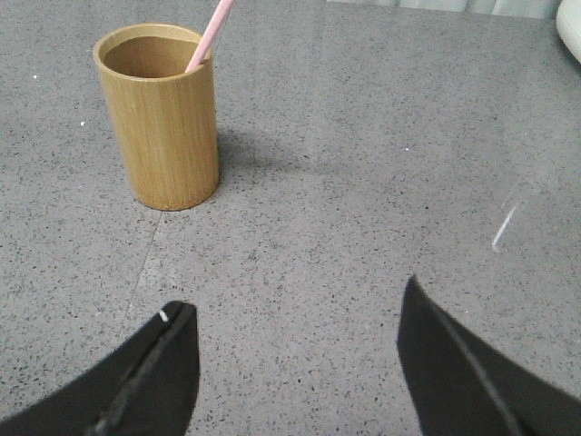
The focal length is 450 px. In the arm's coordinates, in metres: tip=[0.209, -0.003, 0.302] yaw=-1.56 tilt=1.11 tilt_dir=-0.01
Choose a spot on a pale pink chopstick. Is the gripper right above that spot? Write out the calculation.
Pale pink chopstick: at (211, 31)
Where the gripper would land: below the image
Error right in the image ~ -0.051 m
Error up in the image ~ 0.230 m
Image right, in the arm's axes = (cos(yaw), sin(yaw)) = (cos(-1.56), sin(-1.56)) = (0.011, -1.000)
Image up, in the arm's axes = (-sin(yaw), cos(yaw)) = (1.000, 0.011)
Move = error right * image right + error up * image up = -0.051 * (0.011, -1.000) + 0.230 * (1.000, 0.011) = (0.229, 0.054) m
Goal = tip + move = (0.209, -0.003) + (0.229, 0.054) = (0.438, 0.051) m
Length of the move = sqrt(0.229**2 + 0.054**2) = 0.235 m
Lined up (within 0.02 m)? 0.235 >= 0.02, so no
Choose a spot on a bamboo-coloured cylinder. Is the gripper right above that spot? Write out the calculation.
Bamboo-coloured cylinder: at (160, 104)
Where the gripper would land: below the image
Error right in the image ~ -0.088 m
Error up in the image ~ 0.209 m
Image right, in the arm's axes = (cos(yaw), sin(yaw)) = (cos(-1.56), sin(-1.56)) = (0.011, -1.000)
Image up, in the arm's axes = (-sin(yaw), cos(yaw)) = (1.000, 0.011)
Move = error right * image right + error up * image up = -0.088 * (0.011, -1.000) + 0.209 * (1.000, 0.011) = (0.208, 0.090) m
Goal = tip + move = (0.209, -0.003) + (0.208, 0.090) = (0.417, 0.087) m
Length of the move = sqrt(0.208**2 + 0.090**2) = 0.227 m
Lined up (within 0.02 m)? 0.227 >= 0.02, so no
